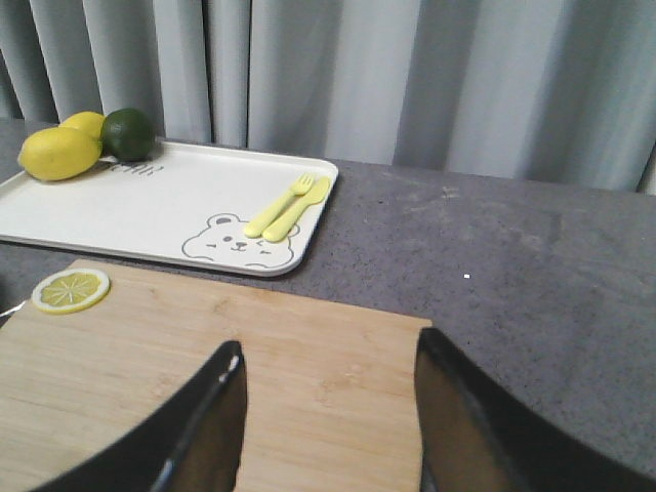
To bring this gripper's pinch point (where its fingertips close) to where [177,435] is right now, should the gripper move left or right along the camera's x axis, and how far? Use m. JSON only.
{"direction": "left", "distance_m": 0.025}

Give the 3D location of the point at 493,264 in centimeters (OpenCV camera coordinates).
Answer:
(17.0, 3.1, 51.1)

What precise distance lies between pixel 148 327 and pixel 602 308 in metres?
0.393

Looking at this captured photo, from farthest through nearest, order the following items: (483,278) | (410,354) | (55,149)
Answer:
1. (55,149)
2. (483,278)
3. (410,354)

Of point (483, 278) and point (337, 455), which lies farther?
point (483, 278)

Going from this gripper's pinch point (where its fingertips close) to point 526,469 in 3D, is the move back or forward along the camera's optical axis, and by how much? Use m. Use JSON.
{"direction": "back", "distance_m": 0.054}

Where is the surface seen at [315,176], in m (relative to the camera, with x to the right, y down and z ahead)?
(-0.013, -0.075, 0.657)

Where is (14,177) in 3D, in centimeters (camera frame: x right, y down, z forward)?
(-36.7, -6.7, 60.3)

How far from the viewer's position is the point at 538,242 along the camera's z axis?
552mm

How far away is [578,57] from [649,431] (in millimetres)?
464

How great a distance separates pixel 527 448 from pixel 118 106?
815 millimetres

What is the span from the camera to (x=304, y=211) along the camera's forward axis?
1.897ft

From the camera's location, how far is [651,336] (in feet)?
1.406

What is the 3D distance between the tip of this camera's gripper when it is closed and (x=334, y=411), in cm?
23.4

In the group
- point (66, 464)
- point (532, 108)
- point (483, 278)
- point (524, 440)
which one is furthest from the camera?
point (532, 108)

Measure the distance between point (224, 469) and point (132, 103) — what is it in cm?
78.3

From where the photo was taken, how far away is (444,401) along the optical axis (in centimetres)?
9.0

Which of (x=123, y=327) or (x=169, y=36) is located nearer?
(x=123, y=327)

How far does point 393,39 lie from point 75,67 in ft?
1.607

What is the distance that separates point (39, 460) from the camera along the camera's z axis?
299mm

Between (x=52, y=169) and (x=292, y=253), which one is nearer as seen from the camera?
(x=292, y=253)

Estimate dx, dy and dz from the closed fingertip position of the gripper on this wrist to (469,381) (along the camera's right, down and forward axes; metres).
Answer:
(0.022, -0.006, -0.029)

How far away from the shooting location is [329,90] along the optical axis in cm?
74.1

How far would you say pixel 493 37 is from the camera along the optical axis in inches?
25.24

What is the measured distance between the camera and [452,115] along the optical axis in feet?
2.329

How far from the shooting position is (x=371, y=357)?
0.376m

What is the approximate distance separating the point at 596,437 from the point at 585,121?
472 mm
